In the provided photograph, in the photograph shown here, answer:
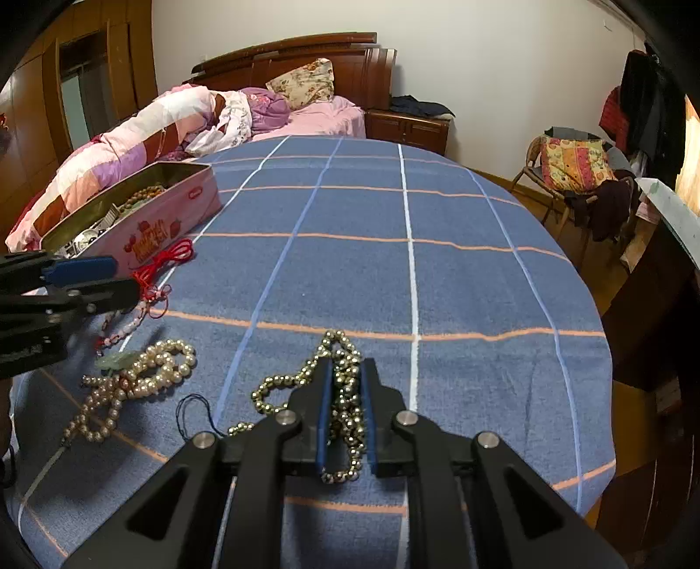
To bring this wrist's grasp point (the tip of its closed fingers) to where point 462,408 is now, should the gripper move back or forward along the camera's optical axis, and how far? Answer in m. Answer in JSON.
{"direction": "back", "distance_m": 0.020}

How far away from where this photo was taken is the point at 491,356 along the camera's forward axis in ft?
0.410

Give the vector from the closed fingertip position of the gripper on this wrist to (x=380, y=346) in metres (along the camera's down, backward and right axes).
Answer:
(-0.011, -0.010, 0.020)

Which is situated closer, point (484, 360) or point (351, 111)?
point (484, 360)

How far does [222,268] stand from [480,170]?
217.5 centimetres

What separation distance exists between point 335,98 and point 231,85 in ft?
3.341

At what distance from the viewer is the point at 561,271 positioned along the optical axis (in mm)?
167

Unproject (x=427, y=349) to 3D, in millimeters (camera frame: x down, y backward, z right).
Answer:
(27, -135, 46)

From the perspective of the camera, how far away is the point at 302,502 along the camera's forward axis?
0.272 feet

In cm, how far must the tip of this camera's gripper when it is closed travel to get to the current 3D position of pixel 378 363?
1.8

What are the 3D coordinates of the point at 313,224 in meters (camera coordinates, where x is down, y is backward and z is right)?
(-0.063, -0.219, -0.023)

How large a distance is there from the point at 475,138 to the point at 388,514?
219.2cm

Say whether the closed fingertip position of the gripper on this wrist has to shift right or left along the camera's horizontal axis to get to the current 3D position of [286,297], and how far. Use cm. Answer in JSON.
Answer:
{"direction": "left", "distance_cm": 3.5}

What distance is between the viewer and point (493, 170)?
1.673 metres

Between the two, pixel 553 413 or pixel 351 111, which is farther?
pixel 351 111

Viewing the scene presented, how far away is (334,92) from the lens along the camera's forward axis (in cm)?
143.3

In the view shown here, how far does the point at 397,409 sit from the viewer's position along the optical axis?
0.274 feet

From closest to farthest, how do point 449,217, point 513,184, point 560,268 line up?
point 560,268 → point 449,217 → point 513,184

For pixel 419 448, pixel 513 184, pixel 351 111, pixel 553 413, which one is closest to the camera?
pixel 419 448

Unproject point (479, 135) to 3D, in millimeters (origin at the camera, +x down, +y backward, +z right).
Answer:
(-1214, -1524, 1029)

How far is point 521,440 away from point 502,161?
2.199m

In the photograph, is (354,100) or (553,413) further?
(354,100)

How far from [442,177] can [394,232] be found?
0.139 m

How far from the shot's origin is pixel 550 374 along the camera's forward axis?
0.356 ft

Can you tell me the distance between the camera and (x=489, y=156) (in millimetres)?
1607

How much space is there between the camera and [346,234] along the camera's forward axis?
0.207 metres

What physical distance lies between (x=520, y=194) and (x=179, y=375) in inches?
89.37
